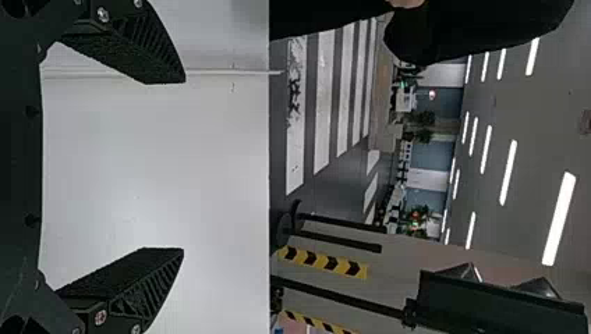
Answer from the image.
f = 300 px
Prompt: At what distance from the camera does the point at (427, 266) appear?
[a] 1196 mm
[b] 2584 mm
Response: b

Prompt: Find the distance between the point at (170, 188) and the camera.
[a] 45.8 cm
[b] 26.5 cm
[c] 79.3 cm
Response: a

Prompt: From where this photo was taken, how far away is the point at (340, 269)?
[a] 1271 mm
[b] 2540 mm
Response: b

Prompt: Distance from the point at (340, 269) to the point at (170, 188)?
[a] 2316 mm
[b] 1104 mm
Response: a

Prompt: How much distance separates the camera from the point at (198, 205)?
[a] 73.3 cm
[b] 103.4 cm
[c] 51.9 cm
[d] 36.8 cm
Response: c

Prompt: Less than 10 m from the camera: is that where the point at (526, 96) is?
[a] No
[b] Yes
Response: b

